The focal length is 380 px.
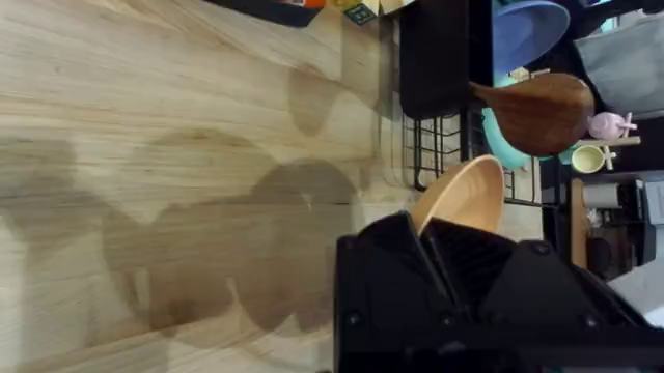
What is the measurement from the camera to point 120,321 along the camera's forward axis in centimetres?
26.0

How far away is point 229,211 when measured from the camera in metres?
0.325

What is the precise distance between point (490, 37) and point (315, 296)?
1.139ft

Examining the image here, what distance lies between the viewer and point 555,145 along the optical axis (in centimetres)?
30.7

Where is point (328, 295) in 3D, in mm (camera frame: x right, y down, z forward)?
(-1, 113, 403)

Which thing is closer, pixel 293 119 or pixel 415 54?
pixel 293 119

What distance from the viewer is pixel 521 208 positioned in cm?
84.2

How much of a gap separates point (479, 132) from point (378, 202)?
0.312 meters

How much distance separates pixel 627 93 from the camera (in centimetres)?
160.9

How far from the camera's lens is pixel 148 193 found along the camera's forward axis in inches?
10.98

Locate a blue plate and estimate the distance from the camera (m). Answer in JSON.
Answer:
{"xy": [524, 30], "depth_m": 0.557}

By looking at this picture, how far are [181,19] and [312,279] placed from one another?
266 mm

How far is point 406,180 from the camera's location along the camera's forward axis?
522 mm

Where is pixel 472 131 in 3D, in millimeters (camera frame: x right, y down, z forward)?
(253, -104, 665)

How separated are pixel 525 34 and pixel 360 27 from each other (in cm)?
27.3

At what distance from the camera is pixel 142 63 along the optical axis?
11.09 inches

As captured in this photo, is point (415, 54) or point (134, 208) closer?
point (134, 208)

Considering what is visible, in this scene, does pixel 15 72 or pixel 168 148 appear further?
pixel 168 148
